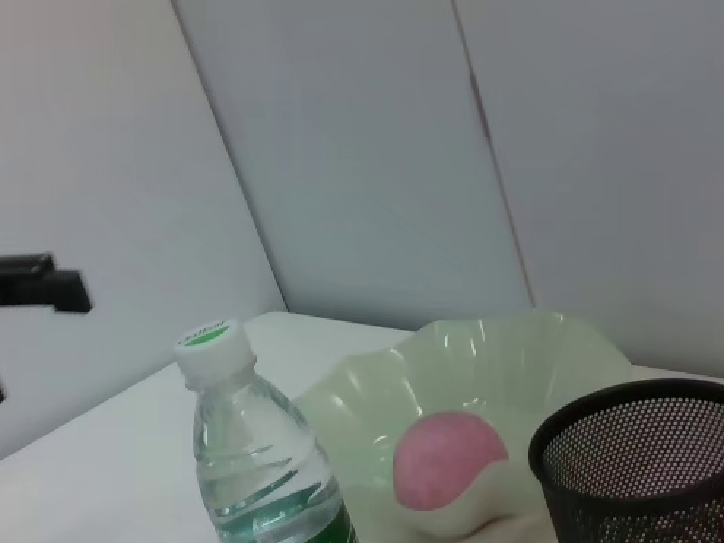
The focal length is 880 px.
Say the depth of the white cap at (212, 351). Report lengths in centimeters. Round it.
36 cm

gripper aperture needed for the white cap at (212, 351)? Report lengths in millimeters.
30 mm

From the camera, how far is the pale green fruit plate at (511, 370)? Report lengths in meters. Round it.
0.59 m

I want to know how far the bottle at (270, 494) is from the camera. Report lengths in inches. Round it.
15 in

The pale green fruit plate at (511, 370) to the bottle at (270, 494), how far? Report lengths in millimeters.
268 mm

